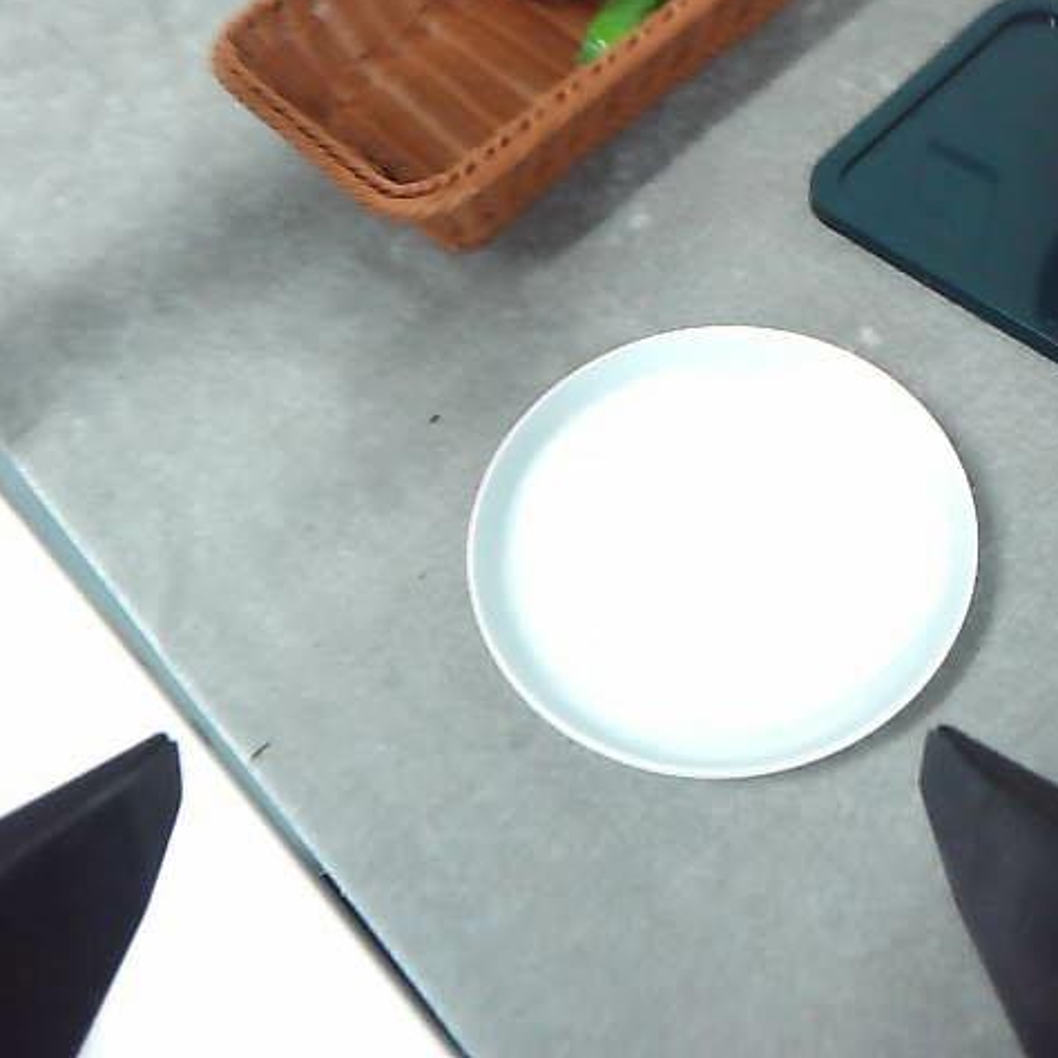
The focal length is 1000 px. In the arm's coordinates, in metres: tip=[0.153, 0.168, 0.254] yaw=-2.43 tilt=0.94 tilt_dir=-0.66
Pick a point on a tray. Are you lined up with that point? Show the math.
Tray: pixel (980, 188)
Where the gripper would land if lowered straight down: (738, 993)
Offset right in the image: about 0.132 m
Offset up in the image: about 0.312 m
Image right, in the arm's axes = (cos(yaw), sin(yaw)) = (cos(-2.43), sin(-2.43)) = (-0.757, -0.653)
Image up, in the arm's axes = (-sin(yaw), cos(yaw)) = (0.653, -0.757)
Move = offset right * image right + offset up * image up = 0.132 * (-0.757, -0.653) + 0.312 * (0.653, -0.757) = (0.104, -0.322) m
New position = tip + move = (0.153, 0.168) + (0.104, -0.322) = (0.257, -0.154) m
Distance to move = sqrt(0.104^2 + (-0.322)^2) = 0.338 m
Lined up (within 0.02 m)? 0.338 >= 0.02, so no
